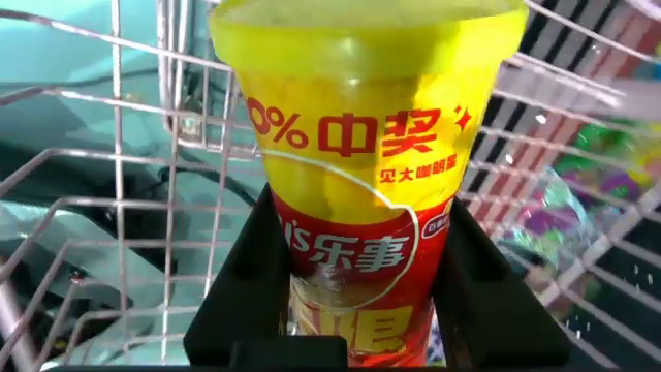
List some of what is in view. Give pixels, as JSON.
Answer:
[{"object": "red-yellow can", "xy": [360, 123]}]

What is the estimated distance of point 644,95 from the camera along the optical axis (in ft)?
0.776

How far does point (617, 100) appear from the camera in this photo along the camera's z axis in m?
0.244
